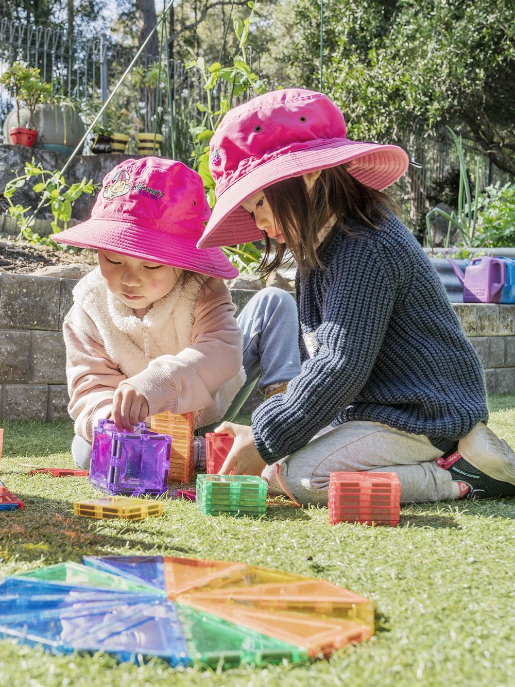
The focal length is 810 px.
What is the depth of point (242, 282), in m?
4.484
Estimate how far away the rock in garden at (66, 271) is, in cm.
392.4
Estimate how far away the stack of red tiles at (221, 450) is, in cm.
241.6
